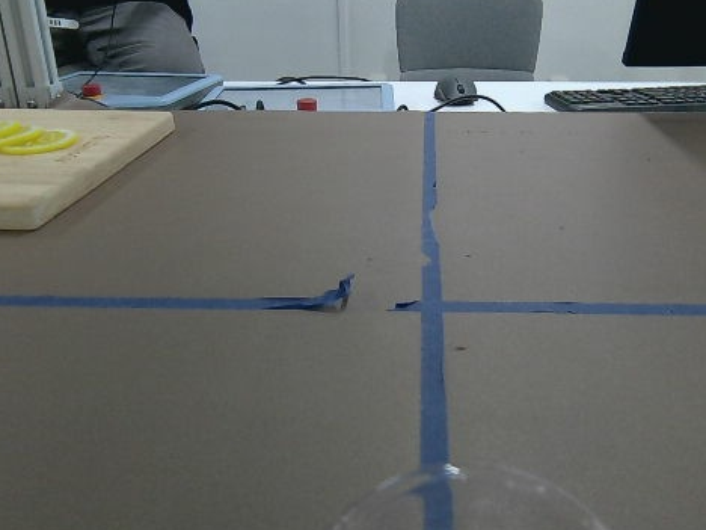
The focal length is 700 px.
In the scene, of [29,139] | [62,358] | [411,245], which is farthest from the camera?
[29,139]

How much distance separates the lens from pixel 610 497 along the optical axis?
8.74 inches

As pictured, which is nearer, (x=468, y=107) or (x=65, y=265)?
(x=65, y=265)

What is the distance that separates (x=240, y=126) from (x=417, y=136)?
0.547ft

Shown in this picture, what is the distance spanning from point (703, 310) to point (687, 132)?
346 mm

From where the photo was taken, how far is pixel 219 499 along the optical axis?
0.229 meters

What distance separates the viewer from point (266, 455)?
24.7 centimetres

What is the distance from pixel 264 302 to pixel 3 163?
0.267m

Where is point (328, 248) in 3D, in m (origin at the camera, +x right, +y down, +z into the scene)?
(-0.014, -0.010, 0.404)

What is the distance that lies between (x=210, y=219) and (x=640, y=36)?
0.510 meters

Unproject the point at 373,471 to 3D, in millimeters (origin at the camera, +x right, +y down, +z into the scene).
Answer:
(7, 70, 238)

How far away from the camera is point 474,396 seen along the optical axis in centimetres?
27.3

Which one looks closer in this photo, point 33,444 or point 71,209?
point 33,444

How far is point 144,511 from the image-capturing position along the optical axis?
226 millimetres

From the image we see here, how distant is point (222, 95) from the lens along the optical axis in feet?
3.715

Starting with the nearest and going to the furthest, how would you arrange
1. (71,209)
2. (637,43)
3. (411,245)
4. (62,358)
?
(62,358) → (411,245) → (71,209) → (637,43)

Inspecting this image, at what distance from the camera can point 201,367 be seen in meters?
0.298

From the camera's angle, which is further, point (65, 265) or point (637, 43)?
point (637, 43)

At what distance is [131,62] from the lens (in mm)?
1500

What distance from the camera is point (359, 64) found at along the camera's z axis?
2570 mm

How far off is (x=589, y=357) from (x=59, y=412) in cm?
21.4

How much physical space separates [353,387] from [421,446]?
0.144ft

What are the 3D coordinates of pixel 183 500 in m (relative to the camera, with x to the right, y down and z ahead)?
(-0.054, 0.075, 0.229)
